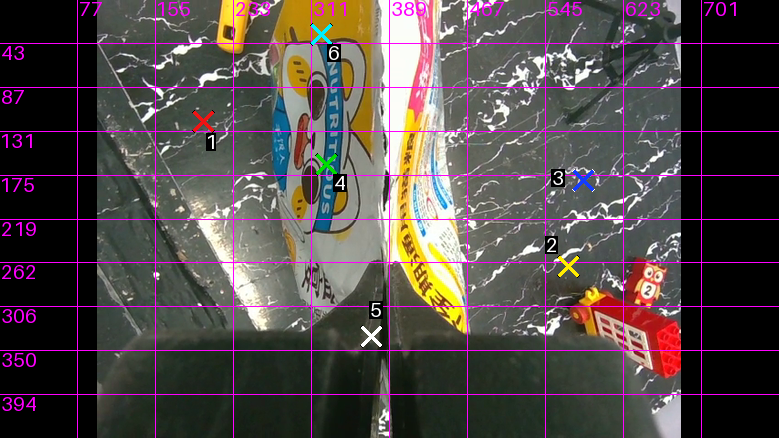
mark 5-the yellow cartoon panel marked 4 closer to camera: mark 5
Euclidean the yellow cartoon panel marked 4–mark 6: 69mm
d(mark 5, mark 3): 523mm
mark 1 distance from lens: 360mm
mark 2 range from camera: 517mm
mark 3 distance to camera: 508mm
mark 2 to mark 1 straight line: 504mm
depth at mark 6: 189mm
